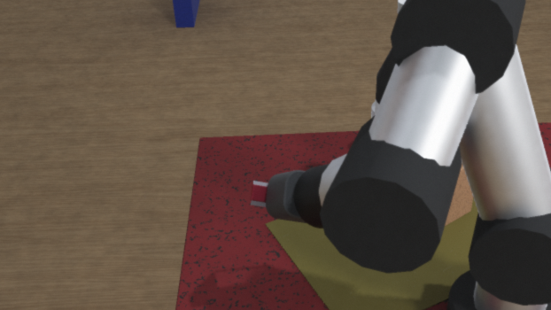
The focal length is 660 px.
Query: I need the actual distance from the spot at (359, 230) to the spot at (470, 167), not the on-screen one. Use metres. Number only.
Result: 0.162
Query: I need the actual distance from the spot at (438, 86) to the spot at (464, 241), not the on-screen one. Use metres. Number only.
Result: 0.421
Query: I need the actual distance from the spot at (454, 268) to the spot at (530, 290), not the on-screen one. Use metres. Number only.
Result: 0.199
Query: How much distance separates the camera from the spot at (530, 290), in metres? Number only.
Result: 0.696
Query: The spot at (359, 230) vs the spot at (470, 167): is the first one nearer the camera? (Y/N)
Result: Y
